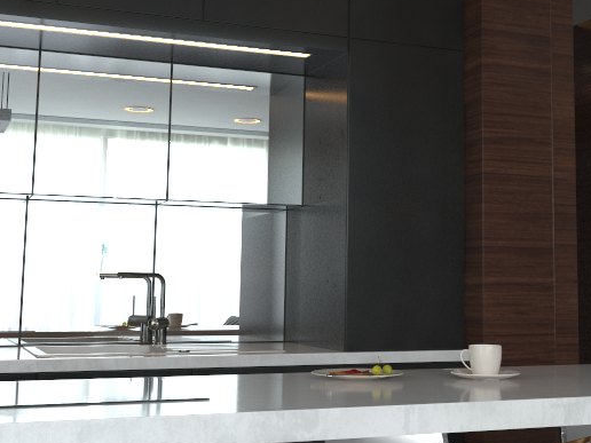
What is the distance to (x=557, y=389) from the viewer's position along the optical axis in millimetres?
2363

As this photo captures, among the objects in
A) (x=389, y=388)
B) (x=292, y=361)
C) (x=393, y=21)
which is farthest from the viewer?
(x=393, y=21)

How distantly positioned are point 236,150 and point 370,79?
654mm

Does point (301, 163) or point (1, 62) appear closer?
point (1, 62)

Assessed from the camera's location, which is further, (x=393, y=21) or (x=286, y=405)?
(x=393, y=21)

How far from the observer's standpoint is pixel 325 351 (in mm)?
3698

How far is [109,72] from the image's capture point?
3942mm

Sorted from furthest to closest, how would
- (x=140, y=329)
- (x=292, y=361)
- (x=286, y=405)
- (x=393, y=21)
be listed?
(x=140, y=329), (x=393, y=21), (x=292, y=361), (x=286, y=405)

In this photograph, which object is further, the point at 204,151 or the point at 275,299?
the point at 275,299

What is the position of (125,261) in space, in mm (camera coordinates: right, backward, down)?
(-672, -4127, 155)

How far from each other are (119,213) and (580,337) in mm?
2924

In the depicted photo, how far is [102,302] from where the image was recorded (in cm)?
409

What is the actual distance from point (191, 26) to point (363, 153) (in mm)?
779

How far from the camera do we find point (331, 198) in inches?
152

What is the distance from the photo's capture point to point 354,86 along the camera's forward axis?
148 inches

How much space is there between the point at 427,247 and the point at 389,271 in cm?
18

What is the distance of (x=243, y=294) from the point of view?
4277mm

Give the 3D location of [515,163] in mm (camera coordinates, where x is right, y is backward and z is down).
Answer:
(844, -3815, -223)

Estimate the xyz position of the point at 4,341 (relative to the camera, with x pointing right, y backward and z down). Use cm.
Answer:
(-109, -396, 45)

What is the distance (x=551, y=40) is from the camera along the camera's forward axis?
390 centimetres

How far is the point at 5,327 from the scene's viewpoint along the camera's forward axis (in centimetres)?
396

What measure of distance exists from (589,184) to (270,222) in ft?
7.39

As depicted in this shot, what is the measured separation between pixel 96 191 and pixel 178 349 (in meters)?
0.70
